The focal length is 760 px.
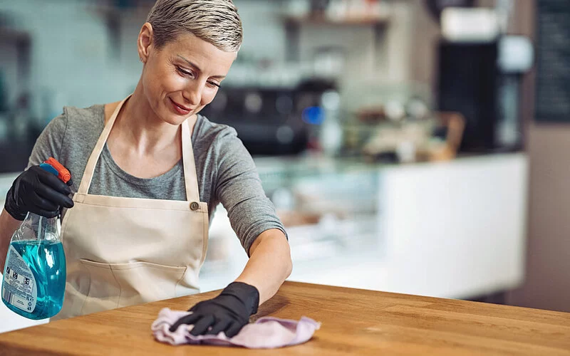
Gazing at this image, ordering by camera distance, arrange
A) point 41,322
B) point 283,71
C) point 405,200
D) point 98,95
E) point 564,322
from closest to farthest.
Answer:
point 564,322
point 41,322
point 405,200
point 98,95
point 283,71

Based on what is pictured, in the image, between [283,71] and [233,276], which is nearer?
[233,276]

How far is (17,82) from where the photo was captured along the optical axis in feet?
13.7

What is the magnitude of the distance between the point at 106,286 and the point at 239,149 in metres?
0.42

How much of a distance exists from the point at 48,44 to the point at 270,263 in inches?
132

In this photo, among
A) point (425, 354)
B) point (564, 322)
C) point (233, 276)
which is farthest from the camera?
point (233, 276)

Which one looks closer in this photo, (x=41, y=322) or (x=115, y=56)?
(x=41, y=322)

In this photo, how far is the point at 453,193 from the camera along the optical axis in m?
4.34

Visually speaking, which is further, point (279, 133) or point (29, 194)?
point (279, 133)

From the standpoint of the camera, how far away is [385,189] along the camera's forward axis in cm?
389

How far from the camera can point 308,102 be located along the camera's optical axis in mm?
5516

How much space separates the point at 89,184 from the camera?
1.67 metres

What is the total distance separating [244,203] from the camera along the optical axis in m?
1.59

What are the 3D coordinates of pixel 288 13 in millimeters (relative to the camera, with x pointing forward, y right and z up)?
(5586, 24, 1213)

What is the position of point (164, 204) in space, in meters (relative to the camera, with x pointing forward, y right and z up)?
(1.67, -0.26, -0.06)

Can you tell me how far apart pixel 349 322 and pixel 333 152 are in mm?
3288

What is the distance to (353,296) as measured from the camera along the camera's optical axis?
1.56 m

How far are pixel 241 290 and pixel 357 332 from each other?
21 cm

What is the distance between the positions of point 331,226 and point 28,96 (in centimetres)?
187

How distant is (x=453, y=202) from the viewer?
14.3 ft

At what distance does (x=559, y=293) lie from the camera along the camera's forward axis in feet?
16.9

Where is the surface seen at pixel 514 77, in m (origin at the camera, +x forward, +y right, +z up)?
(5.17, 1.56, 0.68)

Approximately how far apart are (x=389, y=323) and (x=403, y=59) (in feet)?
15.1
